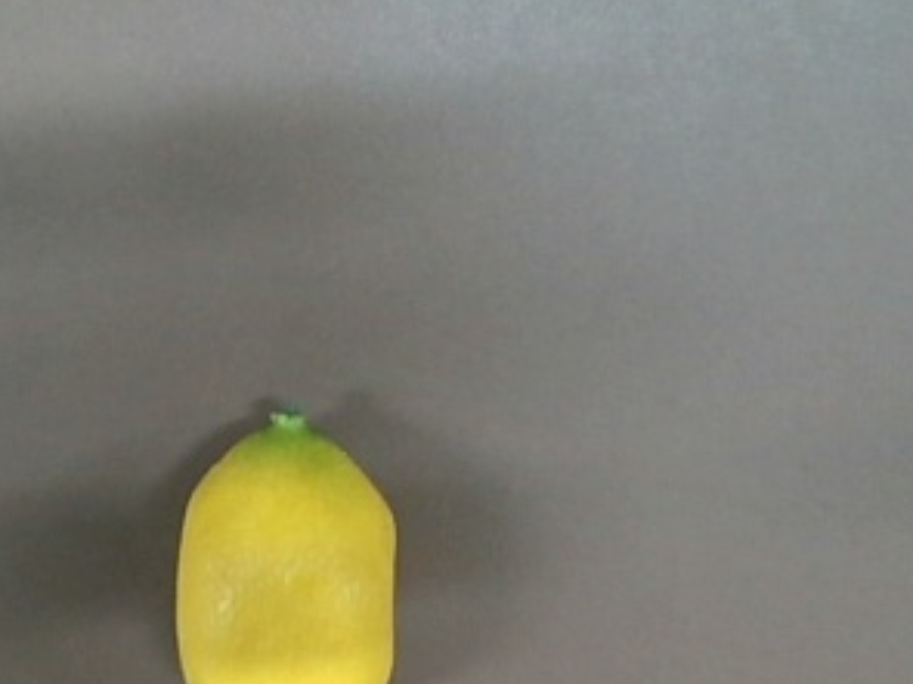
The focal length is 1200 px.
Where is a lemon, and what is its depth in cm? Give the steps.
Pixel: (292, 540)
Endpoints: (177, 578), (391, 584)
Apparent span = sqrt((391 - 177)**2 + (584 - 578)**2) = 214 px
Real span ~ 5.5 cm
Distance = focal length * real span / apparent span = 1200 * 5.5 / 214 = 30.8 cm
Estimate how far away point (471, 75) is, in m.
0.30
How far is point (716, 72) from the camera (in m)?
0.30
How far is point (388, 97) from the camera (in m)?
0.31
